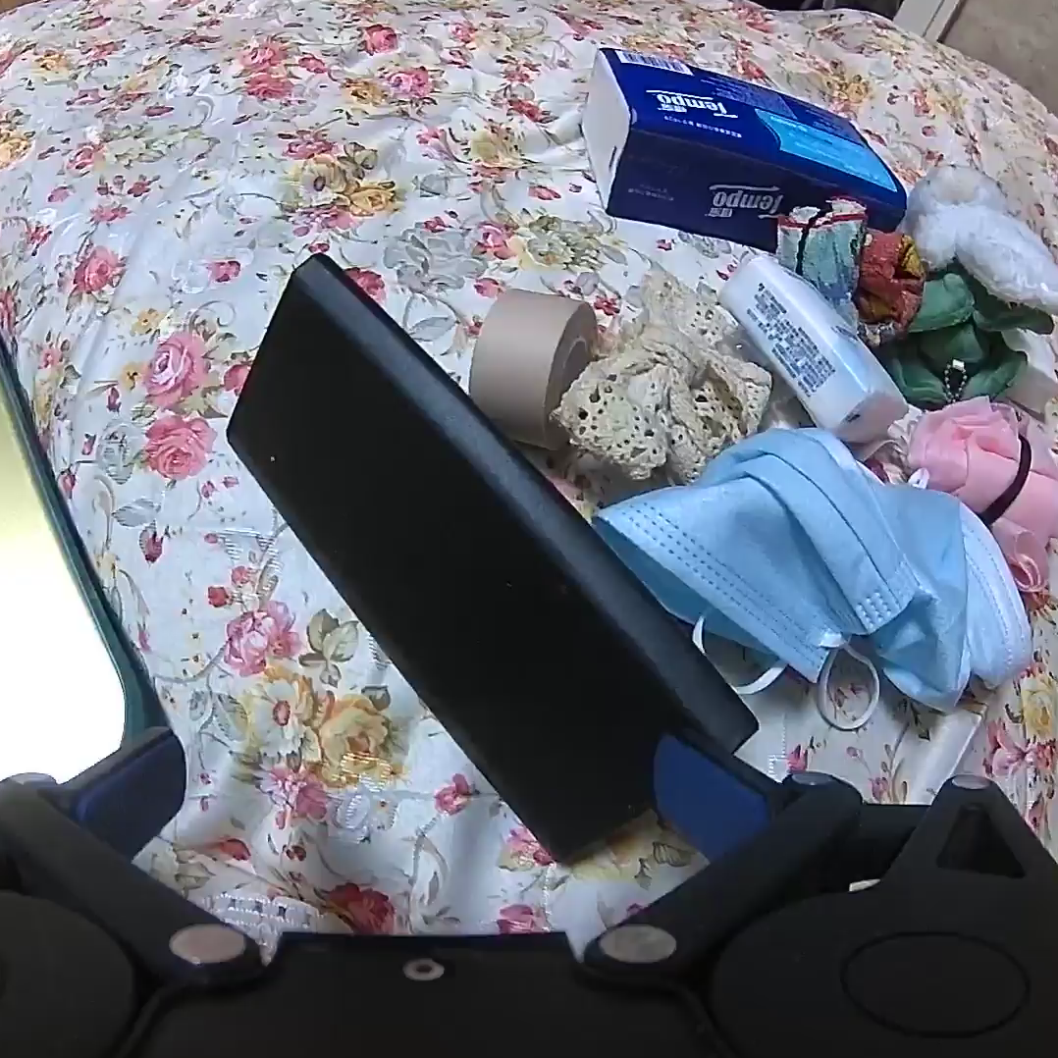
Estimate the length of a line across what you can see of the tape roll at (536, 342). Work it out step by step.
True size ≈ 3.0 cm
Edges: (474, 349), (574, 379)
Size in pixels = √((574 − 474)² + (379 − 349)²) = 104 px
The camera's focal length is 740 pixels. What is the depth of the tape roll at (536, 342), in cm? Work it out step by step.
Distance = focal length × true size ÷ size in pixels = 740 × 3.0 ÷ 104 = 21.3 cm
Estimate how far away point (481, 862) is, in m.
0.191
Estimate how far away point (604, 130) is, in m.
0.301
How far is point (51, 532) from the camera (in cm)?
27.1
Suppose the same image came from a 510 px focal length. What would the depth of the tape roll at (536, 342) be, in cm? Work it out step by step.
Distance = focal length × true size ÷ size in pixels = 510 × 3.0 ÷ 104 = 14.7 cm
